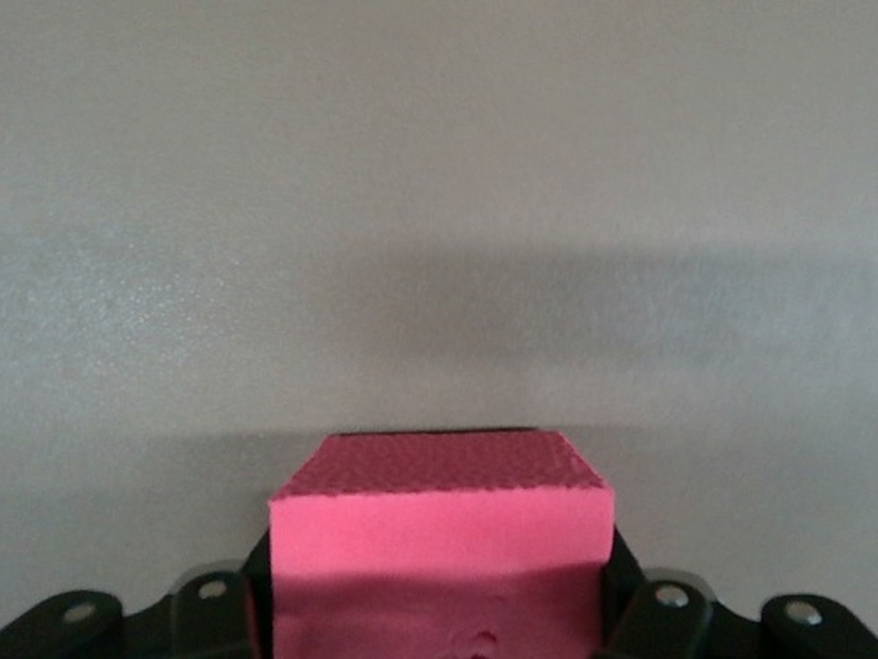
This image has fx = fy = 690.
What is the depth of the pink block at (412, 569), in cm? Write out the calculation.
True size ~ 6.0 cm
Edges: (273, 569), (599, 569)
Size in the image = 599 - 273 = 326 px
Distance from the camera = focal length * true size / size in the image = 690 * 6.0 / 326 = 12.7 cm
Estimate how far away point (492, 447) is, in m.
0.165
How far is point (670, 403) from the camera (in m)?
0.193
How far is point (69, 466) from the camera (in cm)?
16.9
